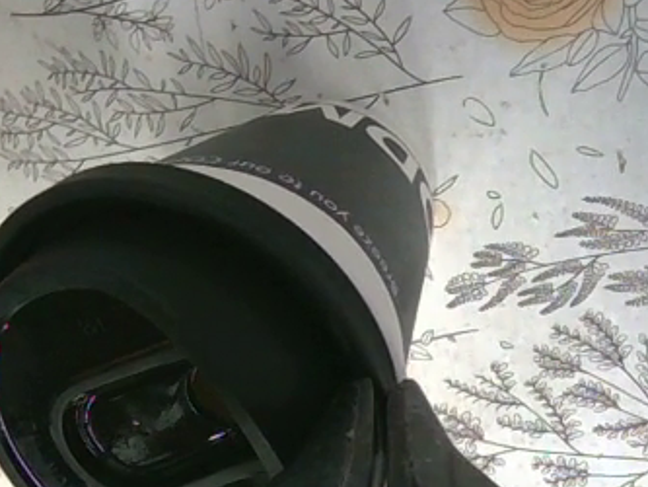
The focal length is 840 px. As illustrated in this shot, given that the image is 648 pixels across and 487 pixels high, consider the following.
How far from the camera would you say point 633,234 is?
0.240 m

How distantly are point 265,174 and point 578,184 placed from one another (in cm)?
11.4

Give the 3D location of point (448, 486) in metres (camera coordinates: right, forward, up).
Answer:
(0.014, 0.093, -0.027)

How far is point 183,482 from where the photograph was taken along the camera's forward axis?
153 mm

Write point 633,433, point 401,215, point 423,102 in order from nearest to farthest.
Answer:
point 401,215
point 423,102
point 633,433

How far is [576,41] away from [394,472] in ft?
0.523

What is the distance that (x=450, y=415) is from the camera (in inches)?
11.08

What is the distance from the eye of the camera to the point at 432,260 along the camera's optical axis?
0.858 feet

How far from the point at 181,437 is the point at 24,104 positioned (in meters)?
0.168

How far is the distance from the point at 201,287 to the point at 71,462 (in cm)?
4.9

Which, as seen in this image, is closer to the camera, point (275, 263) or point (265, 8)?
point (275, 263)

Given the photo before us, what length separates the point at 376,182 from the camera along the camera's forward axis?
19.4cm

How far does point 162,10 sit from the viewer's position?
256mm

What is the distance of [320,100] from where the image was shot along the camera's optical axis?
0.252 metres

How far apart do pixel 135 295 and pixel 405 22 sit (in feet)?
0.439

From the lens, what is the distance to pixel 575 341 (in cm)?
25.8

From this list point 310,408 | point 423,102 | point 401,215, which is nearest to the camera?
point 310,408

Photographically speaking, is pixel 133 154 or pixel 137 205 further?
pixel 133 154

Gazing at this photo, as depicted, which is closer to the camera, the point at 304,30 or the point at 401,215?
the point at 401,215

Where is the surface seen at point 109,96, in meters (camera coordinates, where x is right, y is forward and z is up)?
(-0.066, 0.272, 0.046)

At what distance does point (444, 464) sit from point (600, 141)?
6.13 inches

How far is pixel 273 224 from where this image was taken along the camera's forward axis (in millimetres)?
142

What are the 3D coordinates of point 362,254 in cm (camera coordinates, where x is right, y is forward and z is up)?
(0.7, 15.4, -0.2)
